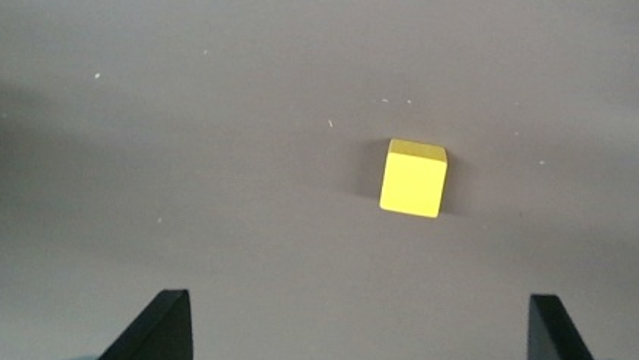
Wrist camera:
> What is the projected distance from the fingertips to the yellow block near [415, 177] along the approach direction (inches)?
12.0 inches.
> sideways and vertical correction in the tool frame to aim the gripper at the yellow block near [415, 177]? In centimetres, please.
Right by 2.3 centimetres; down by 4.0 centimetres.
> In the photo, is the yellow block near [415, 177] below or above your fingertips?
Above.
